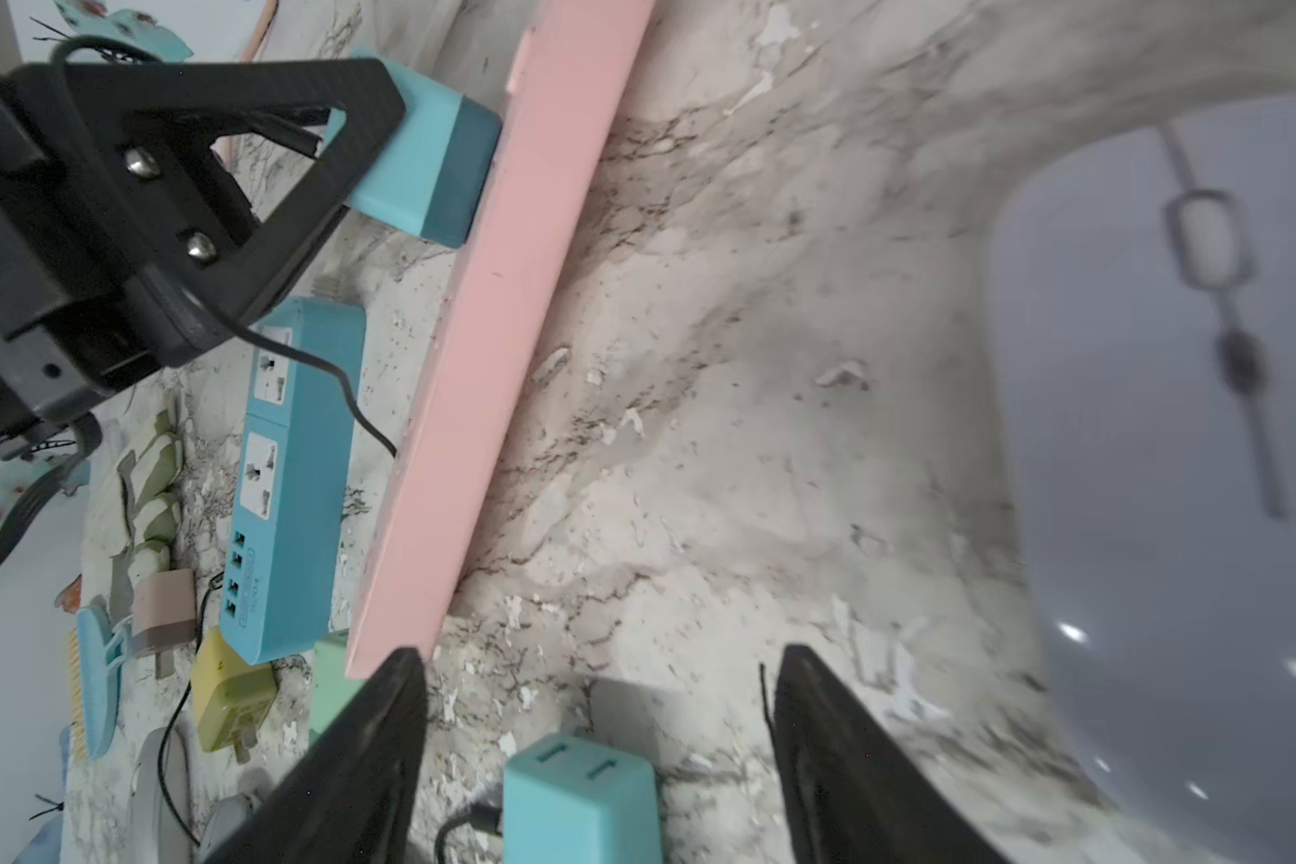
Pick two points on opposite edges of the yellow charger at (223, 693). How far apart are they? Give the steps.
Actual span ≈ 4.6 cm
Opposite edges: (190, 680), (268, 711)
Span in pixels = sqrt((268 - 190)^2 + (711 - 680)^2) = 84 px
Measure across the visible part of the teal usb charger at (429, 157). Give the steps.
Actual span ≈ 2.7 cm
Opposite edges: (389, 145), (487, 176)
Span in pixels = sqrt((487 - 389)^2 + (176 - 145)^2) = 103 px
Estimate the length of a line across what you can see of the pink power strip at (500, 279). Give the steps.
Actual span ≈ 2.8 cm
Opposite edges: (457, 265), (551, 297)
Span in pixels = sqrt((551 - 457)^2 + (297 - 265)^2) = 99 px
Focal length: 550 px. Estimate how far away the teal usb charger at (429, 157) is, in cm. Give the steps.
Distance = focal length * actual span / span in pixels = 550 * 2.7 / 103 = 14.4 cm
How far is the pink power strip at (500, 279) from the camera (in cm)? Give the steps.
Distance = focal length * actual span / span in pixels = 550 * 2.8 / 99 = 15.6 cm
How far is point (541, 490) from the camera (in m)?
0.19
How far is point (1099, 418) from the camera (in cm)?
9.1
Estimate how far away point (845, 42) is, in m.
0.14
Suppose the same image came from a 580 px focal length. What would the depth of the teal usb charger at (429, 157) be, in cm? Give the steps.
Distance = focal length * actual span / span in pixels = 580 * 2.7 / 103 = 15.2 cm
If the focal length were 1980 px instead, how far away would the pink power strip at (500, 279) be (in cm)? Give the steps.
Distance = focal length * actual span / span in pixels = 1980 * 2.8 / 99 = 56.0 cm
